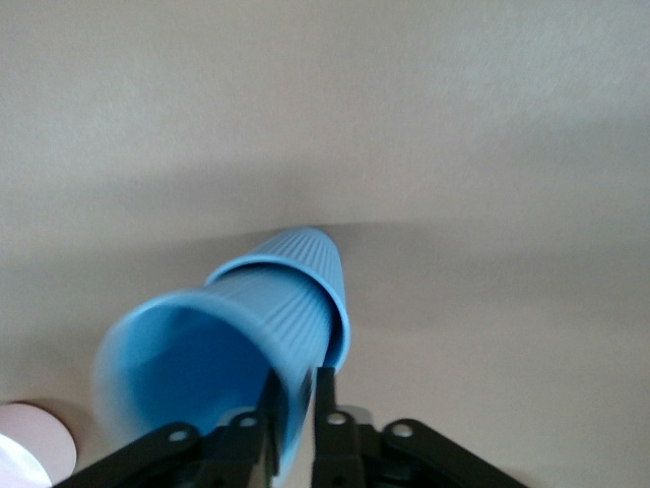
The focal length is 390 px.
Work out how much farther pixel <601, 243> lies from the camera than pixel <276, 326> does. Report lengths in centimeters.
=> Approx. 13.0 cm
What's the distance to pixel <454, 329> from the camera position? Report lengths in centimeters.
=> Approx. 31.0 cm
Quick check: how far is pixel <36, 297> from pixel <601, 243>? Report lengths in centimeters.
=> Approx. 46.3 cm
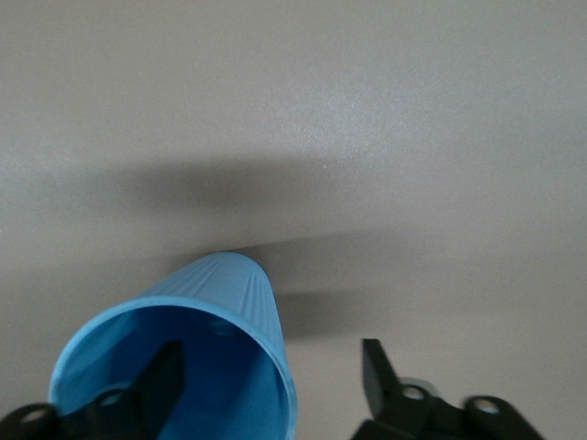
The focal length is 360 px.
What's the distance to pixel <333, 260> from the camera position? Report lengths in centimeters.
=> Approx. 22.0 cm
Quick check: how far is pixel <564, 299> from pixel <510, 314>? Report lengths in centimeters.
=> Approx. 3.6 cm
